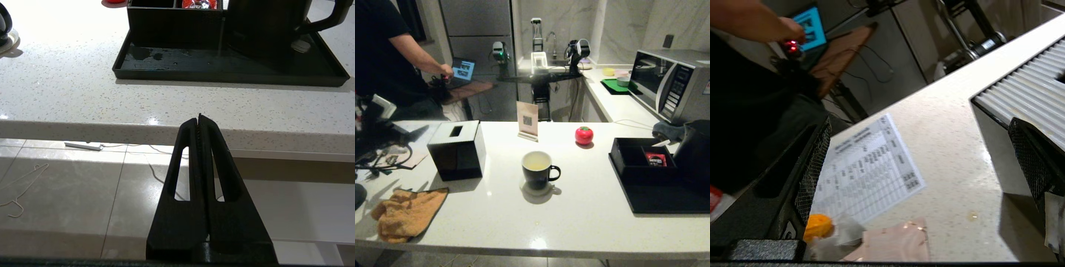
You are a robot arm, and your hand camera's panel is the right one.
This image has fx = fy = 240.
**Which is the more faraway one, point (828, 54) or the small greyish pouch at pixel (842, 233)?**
point (828, 54)

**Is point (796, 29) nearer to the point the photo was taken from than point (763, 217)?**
no

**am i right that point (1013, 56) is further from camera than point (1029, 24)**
no

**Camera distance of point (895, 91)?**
1833 millimeters

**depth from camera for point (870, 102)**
1852 millimeters

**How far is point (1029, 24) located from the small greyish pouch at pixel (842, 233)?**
1580 millimeters

